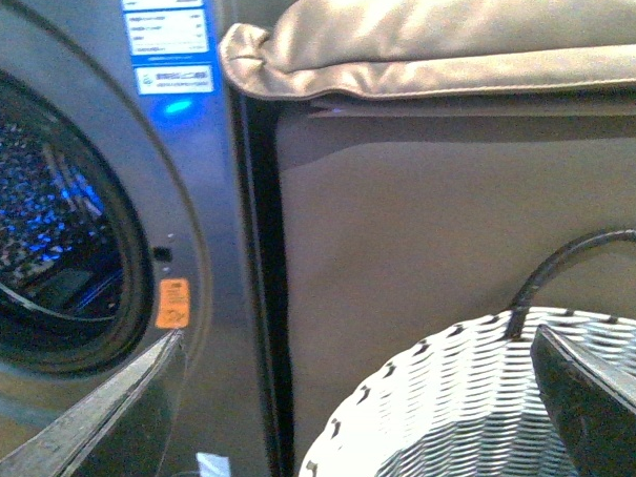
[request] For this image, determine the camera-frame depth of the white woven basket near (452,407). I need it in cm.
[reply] 38.2
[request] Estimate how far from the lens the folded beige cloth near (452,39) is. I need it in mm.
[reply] 292
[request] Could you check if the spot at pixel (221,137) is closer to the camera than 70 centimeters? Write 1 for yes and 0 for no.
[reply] 1
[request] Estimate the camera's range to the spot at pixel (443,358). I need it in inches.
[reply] 13.5
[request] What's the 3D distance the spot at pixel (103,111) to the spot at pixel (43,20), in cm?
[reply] 7.5
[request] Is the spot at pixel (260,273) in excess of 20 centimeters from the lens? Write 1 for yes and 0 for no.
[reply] 1
